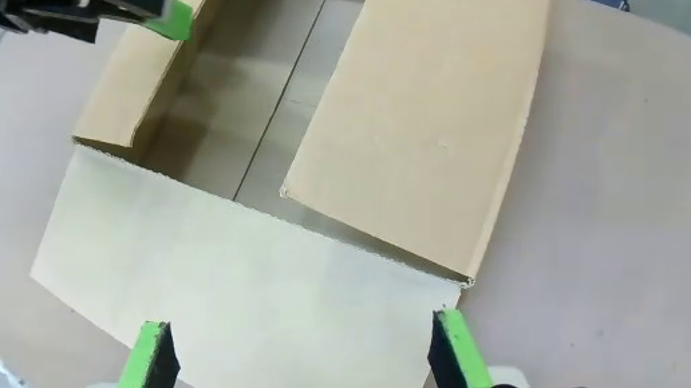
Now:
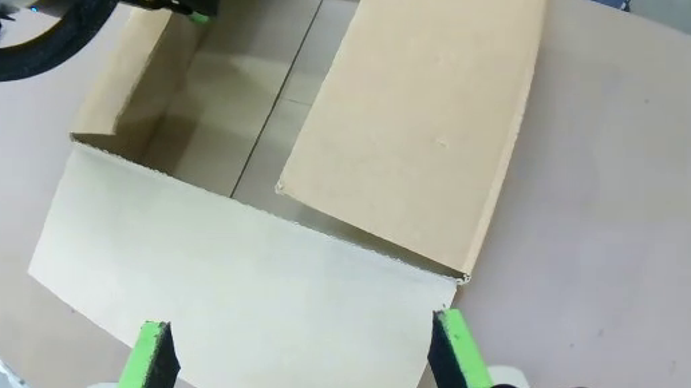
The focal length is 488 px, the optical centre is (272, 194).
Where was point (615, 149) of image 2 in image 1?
[617, 150]
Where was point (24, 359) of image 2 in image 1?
[25, 360]
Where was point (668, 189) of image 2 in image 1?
[670, 191]
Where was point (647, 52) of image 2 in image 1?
[649, 54]
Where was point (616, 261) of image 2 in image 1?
[618, 263]
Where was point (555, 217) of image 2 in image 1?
[557, 218]
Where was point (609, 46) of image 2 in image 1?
[611, 48]
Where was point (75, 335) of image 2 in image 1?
[76, 336]
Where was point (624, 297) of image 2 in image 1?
[626, 299]
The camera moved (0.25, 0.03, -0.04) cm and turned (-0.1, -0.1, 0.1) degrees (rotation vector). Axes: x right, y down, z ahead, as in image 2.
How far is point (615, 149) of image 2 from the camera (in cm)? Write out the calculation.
Same point in image 1: (617, 150)
Lens distortion: too large to triangulate
Depth ≈ 31.7 cm
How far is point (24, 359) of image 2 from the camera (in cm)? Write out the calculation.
Same point in image 1: (25, 360)
Lens distortion: too large to triangulate
Depth ≈ 50.5 cm
